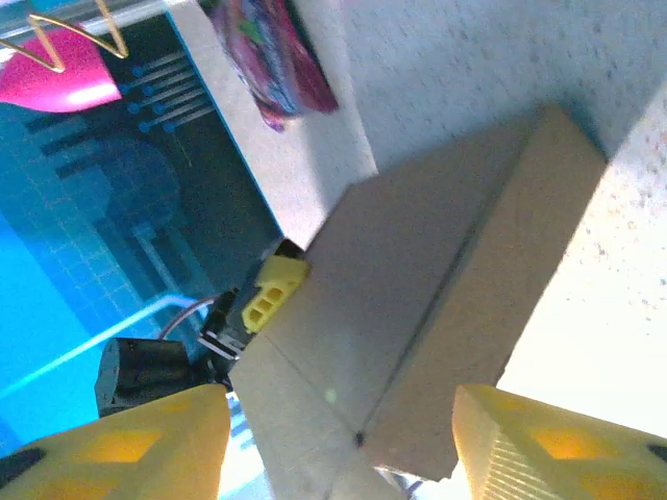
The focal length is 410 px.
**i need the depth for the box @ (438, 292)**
0.157 metres.

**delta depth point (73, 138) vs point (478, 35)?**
0.529 metres.

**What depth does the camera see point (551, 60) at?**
0.163 metres.

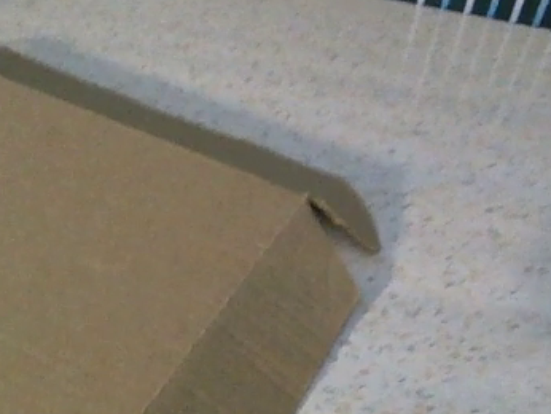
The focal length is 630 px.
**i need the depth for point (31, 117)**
0.264 metres.

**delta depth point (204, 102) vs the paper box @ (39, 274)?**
0.130 metres.

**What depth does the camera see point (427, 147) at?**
0.322 metres.

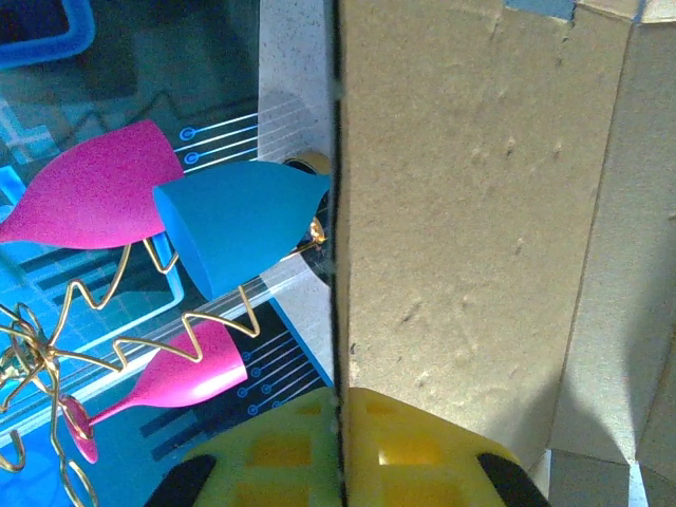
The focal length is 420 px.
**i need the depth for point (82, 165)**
0.276 metres.

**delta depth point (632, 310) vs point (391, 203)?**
0.077 metres.

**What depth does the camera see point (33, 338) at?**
0.320 metres.

